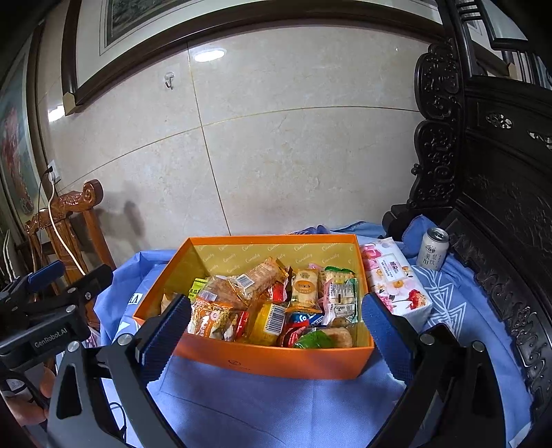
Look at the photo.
point <110, 331> vs point <454, 181> nearer - Point <454, 181>.
depth reading for point <310, 264> - 40.3 cm.
point <253, 75>–point <105, 320> distance - 68.7 cm.
